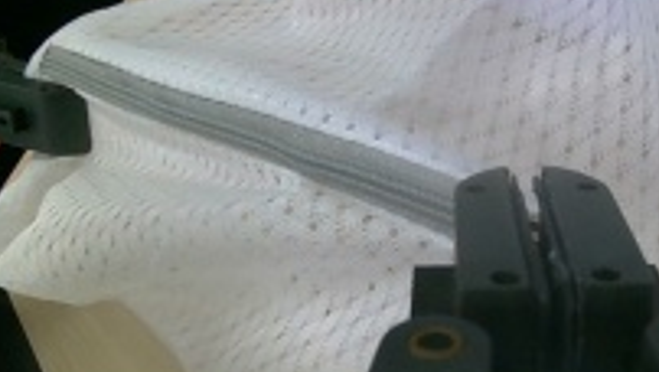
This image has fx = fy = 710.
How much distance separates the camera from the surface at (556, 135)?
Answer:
about 16.8 centimeters
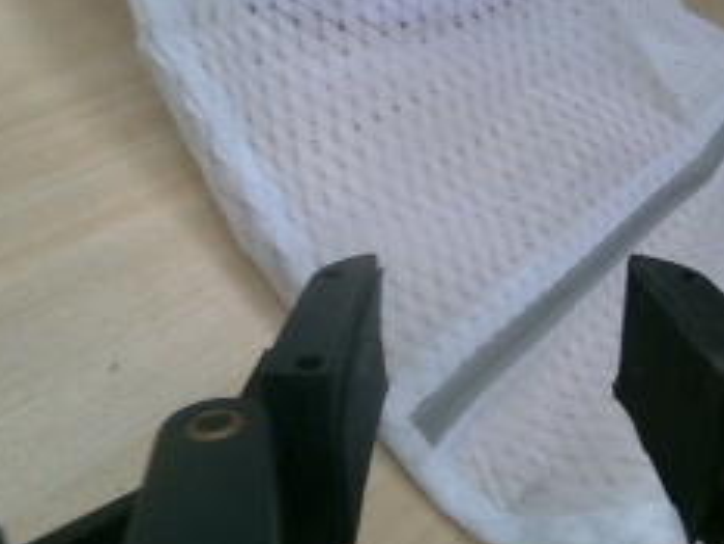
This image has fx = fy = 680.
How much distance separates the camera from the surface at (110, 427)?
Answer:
about 14.2 centimeters
